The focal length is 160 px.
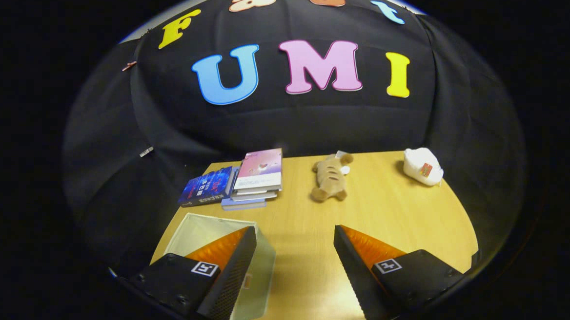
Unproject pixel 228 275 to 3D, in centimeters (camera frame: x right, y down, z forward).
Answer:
(-3.5, 7.5, 6.5)

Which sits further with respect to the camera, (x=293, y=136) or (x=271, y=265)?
(x=293, y=136)

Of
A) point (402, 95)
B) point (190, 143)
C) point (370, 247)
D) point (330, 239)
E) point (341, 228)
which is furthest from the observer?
point (190, 143)

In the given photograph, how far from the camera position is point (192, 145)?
83.0 cm

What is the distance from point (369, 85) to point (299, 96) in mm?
335

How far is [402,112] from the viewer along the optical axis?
64.7 centimetres

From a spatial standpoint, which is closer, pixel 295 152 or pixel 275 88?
pixel 275 88

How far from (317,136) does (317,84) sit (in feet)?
0.931

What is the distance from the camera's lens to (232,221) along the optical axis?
0.962 ft

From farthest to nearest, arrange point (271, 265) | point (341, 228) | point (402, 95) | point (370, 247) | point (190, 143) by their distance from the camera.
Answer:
point (190, 143) → point (402, 95) → point (271, 265) → point (341, 228) → point (370, 247)

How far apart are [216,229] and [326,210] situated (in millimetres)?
327

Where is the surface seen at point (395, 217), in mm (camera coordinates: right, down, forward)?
(330, 198, 368)

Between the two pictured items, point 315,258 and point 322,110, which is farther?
point 322,110

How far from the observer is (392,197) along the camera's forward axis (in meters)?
0.443

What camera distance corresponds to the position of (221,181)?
1.885 ft

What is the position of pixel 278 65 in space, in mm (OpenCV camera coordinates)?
(-34, -458, 569)

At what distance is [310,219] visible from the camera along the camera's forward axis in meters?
0.445

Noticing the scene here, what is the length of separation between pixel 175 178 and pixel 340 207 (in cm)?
95.5

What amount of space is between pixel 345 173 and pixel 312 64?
1.772 feet

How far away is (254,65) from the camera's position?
1.857 ft

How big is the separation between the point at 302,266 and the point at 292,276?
0.042 metres

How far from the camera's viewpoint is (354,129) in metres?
0.721

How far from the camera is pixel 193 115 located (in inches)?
28.14
